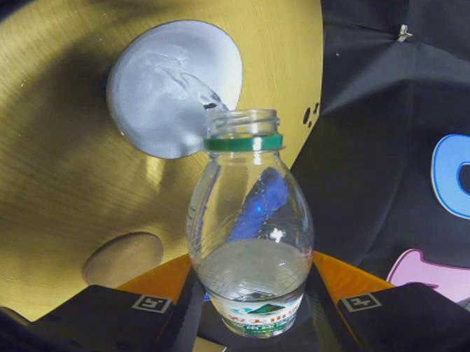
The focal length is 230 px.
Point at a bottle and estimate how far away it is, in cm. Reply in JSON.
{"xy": [250, 229], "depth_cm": 9.1}
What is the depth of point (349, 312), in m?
0.066
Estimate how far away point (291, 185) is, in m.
0.099
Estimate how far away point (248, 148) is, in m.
0.087
